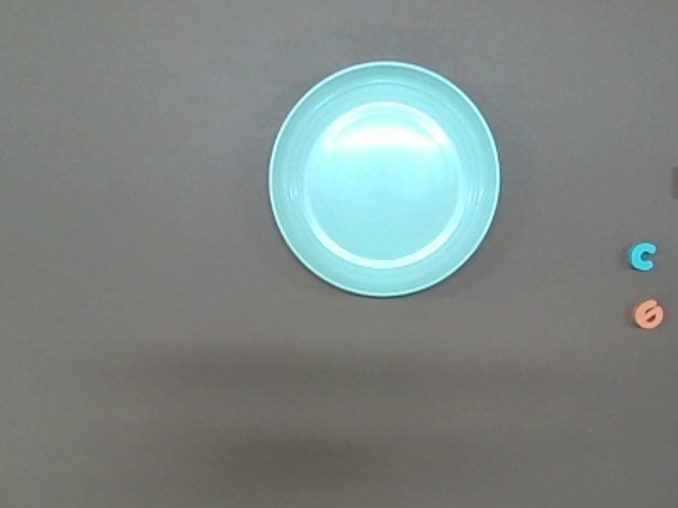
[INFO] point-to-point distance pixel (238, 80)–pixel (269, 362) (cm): 25.4
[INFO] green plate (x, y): (386, 179)
